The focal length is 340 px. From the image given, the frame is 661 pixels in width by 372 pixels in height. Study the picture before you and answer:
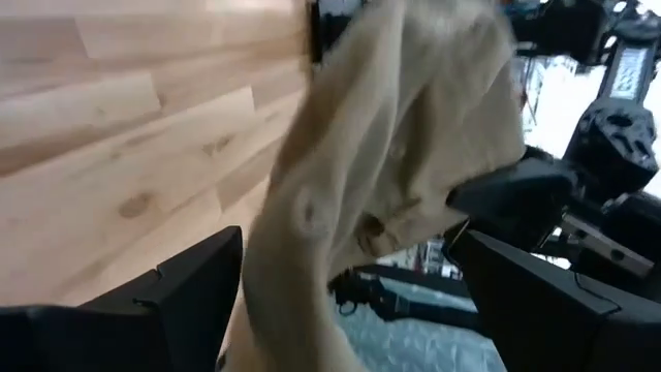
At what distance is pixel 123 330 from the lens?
0.162 feet

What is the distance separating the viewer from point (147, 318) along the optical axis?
55 mm

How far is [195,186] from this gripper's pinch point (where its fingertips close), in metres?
0.30

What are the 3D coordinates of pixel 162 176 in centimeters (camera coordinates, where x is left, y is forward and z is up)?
(16.5, 32.2, 1.2)

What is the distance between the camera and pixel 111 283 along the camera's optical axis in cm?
28.5

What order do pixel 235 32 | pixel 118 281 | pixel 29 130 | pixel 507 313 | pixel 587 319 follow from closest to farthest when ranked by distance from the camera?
pixel 587 319 → pixel 507 313 → pixel 29 130 → pixel 118 281 → pixel 235 32

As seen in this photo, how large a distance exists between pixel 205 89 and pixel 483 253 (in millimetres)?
345

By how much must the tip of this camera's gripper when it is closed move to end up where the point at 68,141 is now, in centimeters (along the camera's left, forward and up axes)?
(20.3, 13.1, 5.4)

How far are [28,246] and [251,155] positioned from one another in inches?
10.23

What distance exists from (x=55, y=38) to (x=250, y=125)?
0.23 m

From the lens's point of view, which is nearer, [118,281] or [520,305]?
[520,305]

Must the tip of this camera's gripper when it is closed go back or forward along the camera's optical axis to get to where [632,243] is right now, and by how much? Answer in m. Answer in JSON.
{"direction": "forward", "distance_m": 0.078}

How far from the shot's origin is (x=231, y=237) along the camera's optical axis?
93mm

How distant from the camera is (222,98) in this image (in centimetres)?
38.6

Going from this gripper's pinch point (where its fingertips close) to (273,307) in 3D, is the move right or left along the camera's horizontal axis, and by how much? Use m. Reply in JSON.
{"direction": "left", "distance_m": 0.027}

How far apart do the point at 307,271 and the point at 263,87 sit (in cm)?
41.2

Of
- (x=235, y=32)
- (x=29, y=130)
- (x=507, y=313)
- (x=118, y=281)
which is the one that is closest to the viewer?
(x=507, y=313)

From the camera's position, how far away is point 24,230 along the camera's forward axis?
0.732ft

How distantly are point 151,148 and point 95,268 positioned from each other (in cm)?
11.2

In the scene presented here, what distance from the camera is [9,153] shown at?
0.21 m

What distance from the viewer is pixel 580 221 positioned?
0.20 meters

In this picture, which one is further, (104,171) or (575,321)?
(104,171)

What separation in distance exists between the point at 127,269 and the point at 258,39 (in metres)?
0.31

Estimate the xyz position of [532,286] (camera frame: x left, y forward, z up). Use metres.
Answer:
(-0.045, 0.075, -0.022)

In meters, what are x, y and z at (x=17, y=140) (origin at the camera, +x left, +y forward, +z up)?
(0.204, 0.213, 0.032)

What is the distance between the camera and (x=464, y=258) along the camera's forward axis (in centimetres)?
10.4

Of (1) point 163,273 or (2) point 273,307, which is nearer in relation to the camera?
(1) point 163,273
